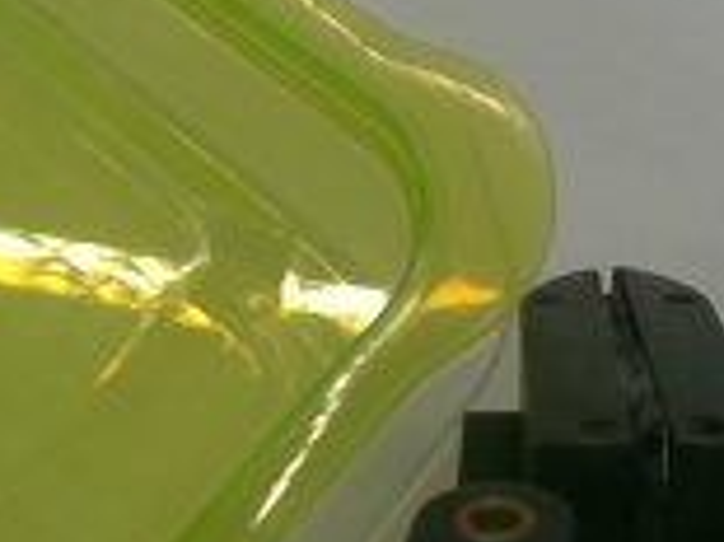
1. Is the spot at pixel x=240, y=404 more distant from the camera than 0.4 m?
No
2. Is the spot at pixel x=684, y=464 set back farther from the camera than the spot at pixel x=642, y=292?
No
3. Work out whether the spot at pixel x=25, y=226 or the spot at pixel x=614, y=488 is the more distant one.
The spot at pixel x=25, y=226
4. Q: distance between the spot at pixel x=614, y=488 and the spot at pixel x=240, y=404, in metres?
0.088 m
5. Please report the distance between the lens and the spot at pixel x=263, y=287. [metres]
0.162 m
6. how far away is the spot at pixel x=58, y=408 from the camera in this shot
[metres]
0.158 m
